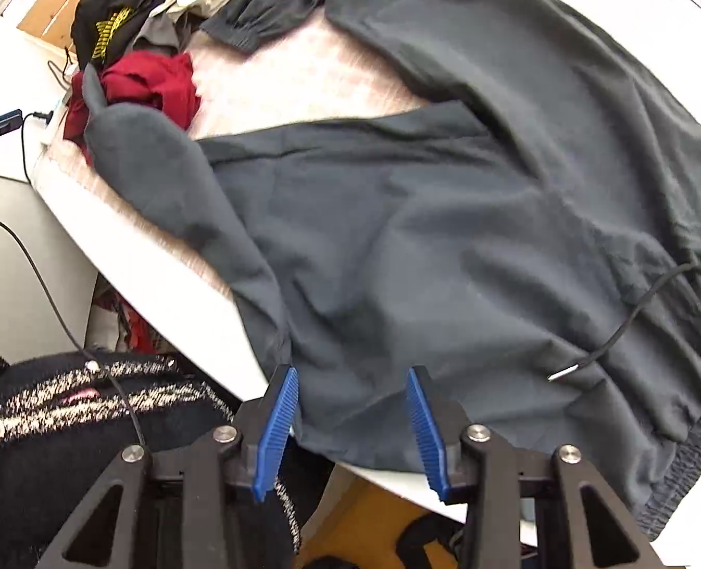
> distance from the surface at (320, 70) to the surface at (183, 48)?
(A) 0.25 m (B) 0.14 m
A
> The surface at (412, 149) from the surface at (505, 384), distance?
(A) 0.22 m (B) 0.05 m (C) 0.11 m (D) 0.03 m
A
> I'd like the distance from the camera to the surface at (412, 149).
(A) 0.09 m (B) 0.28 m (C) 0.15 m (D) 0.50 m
B
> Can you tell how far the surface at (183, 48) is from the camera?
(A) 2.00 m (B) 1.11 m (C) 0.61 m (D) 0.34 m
D
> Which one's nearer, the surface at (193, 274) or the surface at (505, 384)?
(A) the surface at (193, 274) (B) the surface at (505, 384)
B
